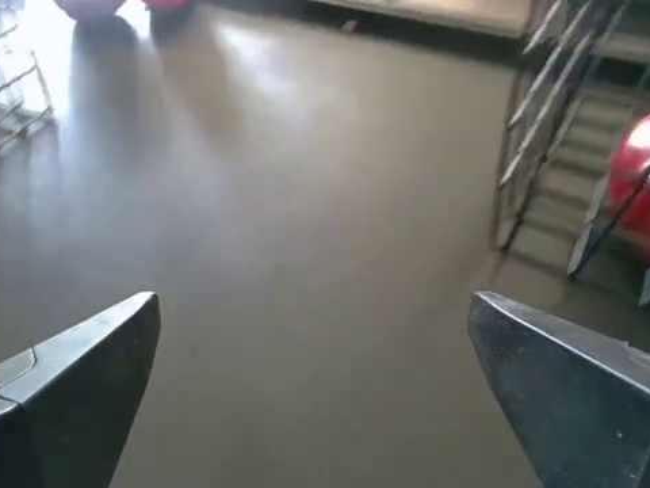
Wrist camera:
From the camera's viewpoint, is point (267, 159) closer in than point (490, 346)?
No.

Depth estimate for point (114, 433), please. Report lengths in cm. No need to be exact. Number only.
8

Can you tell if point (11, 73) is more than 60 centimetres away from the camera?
No.

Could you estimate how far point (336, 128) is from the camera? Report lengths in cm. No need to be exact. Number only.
29

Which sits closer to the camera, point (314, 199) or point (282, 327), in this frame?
point (282, 327)

